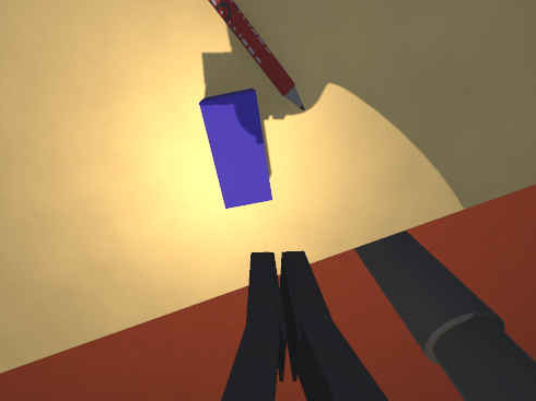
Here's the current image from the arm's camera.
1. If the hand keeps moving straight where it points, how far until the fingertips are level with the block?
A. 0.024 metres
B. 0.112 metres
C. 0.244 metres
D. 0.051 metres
B
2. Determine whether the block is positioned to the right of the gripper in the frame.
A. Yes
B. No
B
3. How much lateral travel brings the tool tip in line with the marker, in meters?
left 0.008 metres
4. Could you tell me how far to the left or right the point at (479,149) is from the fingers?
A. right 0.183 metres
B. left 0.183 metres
A
